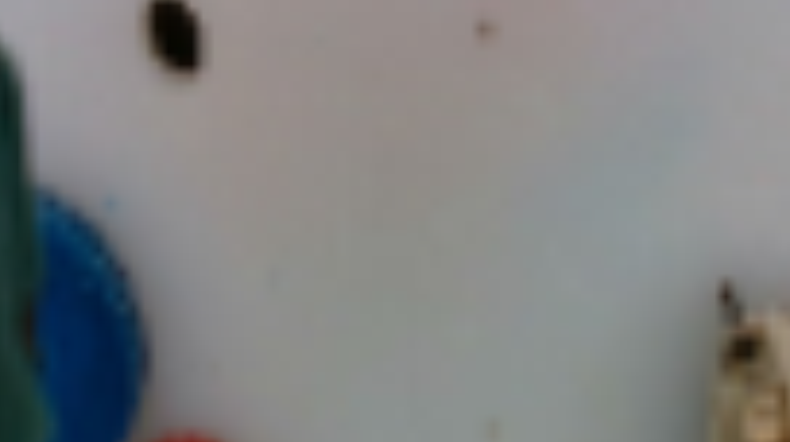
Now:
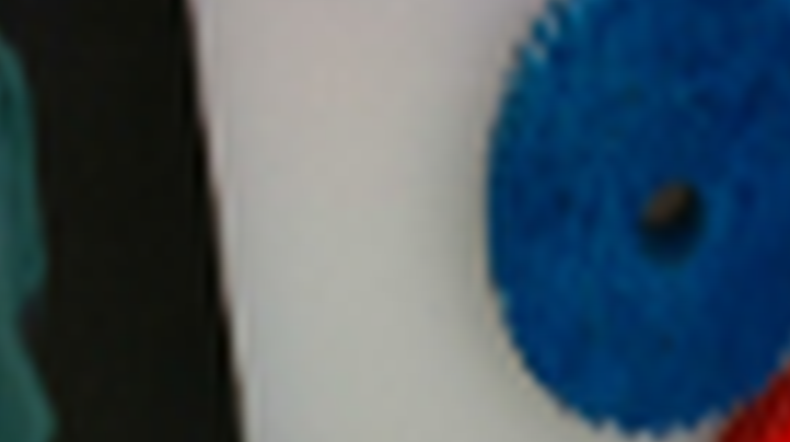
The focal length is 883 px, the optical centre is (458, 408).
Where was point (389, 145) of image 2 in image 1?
out of view
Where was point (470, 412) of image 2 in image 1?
out of view
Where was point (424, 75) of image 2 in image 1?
out of view
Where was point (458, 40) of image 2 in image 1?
out of view
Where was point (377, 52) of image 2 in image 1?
out of view
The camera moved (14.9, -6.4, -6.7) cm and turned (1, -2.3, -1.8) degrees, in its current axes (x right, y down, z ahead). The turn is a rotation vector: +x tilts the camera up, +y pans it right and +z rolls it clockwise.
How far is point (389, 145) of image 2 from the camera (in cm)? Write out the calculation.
Same point in image 1: out of view, so can't triangulate
Estimated depth ≈ 25.3 cm
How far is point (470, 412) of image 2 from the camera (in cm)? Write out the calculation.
Same point in image 1: out of view, so can't triangulate
Estimated depth ≈ 28.3 cm
